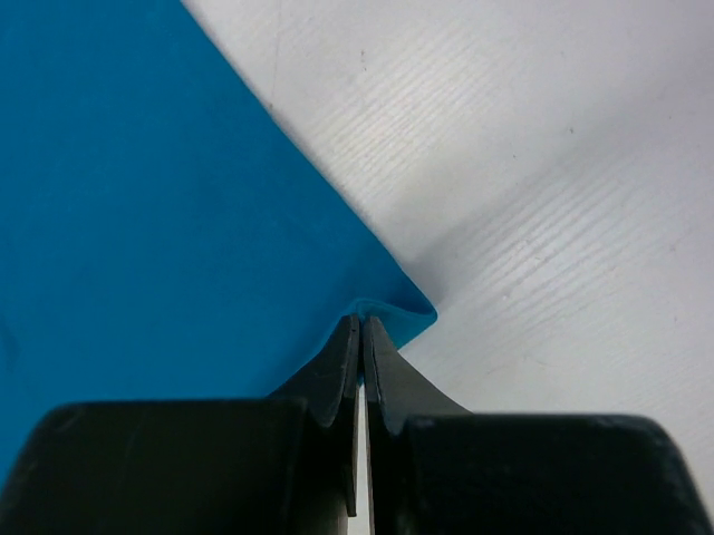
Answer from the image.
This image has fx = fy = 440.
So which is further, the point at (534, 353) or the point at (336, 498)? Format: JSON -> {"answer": "point at (534, 353)"}
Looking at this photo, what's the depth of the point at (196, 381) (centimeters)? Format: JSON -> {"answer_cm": 24.7}
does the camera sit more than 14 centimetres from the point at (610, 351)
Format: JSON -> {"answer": true}
